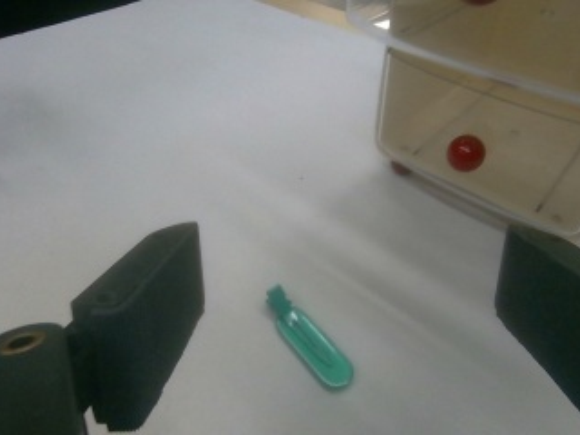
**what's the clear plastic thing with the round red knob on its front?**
It's a clear plastic drawer.

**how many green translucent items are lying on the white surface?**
just one

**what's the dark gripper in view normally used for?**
grasping and holding objects

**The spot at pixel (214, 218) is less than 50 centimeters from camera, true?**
yes

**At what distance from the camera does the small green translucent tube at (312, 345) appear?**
Maybe 17.6 centimeters.

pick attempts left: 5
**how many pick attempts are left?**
5 attempts

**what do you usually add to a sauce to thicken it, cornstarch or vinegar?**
cornstarch

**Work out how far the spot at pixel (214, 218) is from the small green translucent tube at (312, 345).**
The distance is about 10.2 centimeters.

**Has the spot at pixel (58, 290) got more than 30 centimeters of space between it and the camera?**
no

